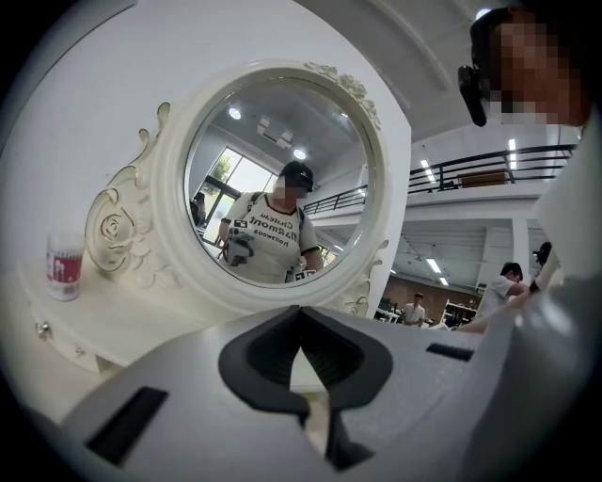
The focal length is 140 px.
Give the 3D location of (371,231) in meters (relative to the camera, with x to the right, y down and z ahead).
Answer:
(0.185, -0.018, 0.347)

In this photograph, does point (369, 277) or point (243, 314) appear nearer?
point (243, 314)

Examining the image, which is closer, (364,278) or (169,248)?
(169,248)

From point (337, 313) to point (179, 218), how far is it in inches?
9.30

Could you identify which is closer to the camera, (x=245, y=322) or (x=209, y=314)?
(x=245, y=322)

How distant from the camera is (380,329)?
0.209 ft

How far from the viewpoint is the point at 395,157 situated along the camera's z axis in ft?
1.490

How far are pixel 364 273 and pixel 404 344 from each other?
0.326m

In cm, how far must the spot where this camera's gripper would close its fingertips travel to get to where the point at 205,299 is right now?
18.5

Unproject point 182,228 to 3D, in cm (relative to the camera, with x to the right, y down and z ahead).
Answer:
(-17.6, -1.4, 17.6)

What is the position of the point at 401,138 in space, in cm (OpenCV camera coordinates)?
(47.8, -47.1, 50.5)

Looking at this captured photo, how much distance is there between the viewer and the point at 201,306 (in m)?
0.193

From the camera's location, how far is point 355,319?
0.261 ft

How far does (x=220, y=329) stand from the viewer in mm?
65

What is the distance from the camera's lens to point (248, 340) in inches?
2.28

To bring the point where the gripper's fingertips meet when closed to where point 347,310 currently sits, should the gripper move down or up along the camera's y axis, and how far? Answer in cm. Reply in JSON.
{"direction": "down", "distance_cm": 12.3}

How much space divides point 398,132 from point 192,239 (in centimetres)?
85.2

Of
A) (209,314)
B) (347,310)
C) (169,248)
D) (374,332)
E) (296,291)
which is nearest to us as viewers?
(374,332)

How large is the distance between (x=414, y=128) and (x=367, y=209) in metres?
4.204

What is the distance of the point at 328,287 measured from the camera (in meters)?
0.286

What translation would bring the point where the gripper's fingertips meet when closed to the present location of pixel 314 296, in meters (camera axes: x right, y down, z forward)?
(0.021, 0.064, 0.162)

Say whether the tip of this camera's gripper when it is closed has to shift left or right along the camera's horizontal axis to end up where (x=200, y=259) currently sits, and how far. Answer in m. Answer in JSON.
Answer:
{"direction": "left", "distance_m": 0.160}

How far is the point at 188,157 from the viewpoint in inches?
7.26

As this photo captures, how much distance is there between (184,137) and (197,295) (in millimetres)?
253

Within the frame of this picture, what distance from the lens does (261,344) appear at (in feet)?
0.201

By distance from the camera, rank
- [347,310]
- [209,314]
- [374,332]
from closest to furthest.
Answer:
[374,332], [209,314], [347,310]

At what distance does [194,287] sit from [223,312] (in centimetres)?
6.4
